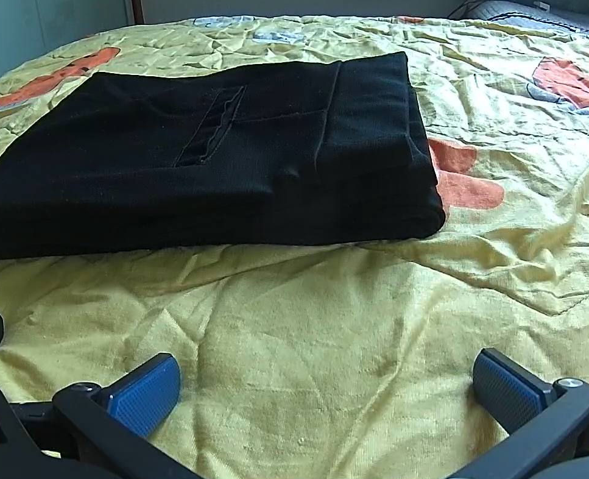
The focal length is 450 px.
distance the surface at x=431, y=434 to the surface at x=553, y=122	27.4 cm
estimated 3D distance, the surface at x=570, y=148 to the surface at x=256, y=470	26.7 cm
the surface at x=162, y=114 depth	26.3 cm
farther from lens, the surface at x=433, y=201 or the surface at x=431, y=434	the surface at x=433, y=201
